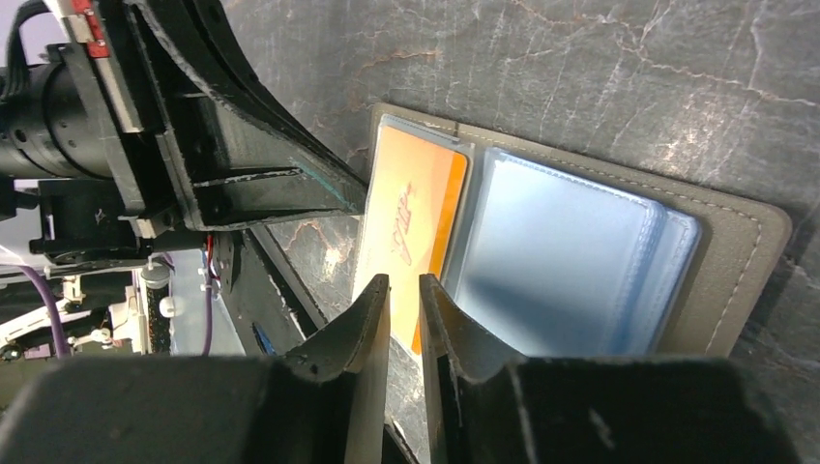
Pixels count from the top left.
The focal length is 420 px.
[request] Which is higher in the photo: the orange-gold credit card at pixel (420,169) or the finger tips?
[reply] The orange-gold credit card at pixel (420,169)
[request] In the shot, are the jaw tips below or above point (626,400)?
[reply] Above
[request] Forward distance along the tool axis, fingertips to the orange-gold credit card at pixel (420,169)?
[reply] Approx. 42 millimeters
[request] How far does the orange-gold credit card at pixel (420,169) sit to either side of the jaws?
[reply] Right by 6 millimeters
